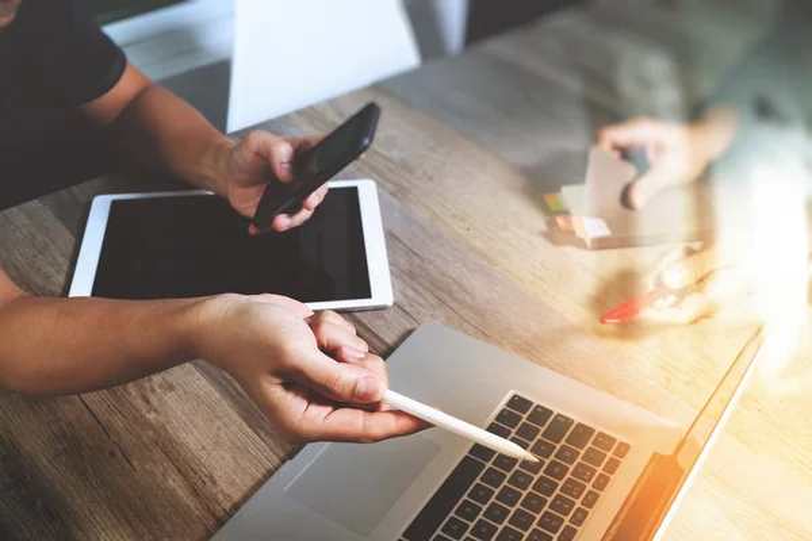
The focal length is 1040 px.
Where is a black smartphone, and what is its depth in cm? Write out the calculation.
Location: (318, 165)
Edges: (253, 223), (379, 111)
Size in pixels = √((379 − 253)² + (223 − 111)²) = 169 px
Real size ≈ 13.0 cm
Depth = focal length × real size / size in pixels = 1040 × 13.0 / 169 = 80.0 cm
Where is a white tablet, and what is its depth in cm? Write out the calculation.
Location: (234, 256)
Edges: (83, 248), (386, 256)
Size in pixels = √((386 − 83)² + (256 − 248)²) = 303 px
Real size ≈ 24.3 cm
Depth = focal length × real size / size in pixels = 1040 × 24.3 / 303 = 83.4 cm
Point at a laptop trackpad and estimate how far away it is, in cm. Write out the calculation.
Location: (362, 479)
Edges: (299, 502), (437, 449)
Size in pixels = √((437 − 299)² + (502 − 449)²) = 148 px
Real size ≈ 9.8 cm
Depth = focal length × real size / size in pixels = 1040 × 9.8 / 148 = 68.9 cm
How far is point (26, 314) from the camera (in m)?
0.748
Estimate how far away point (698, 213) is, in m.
0.874
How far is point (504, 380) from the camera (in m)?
0.745
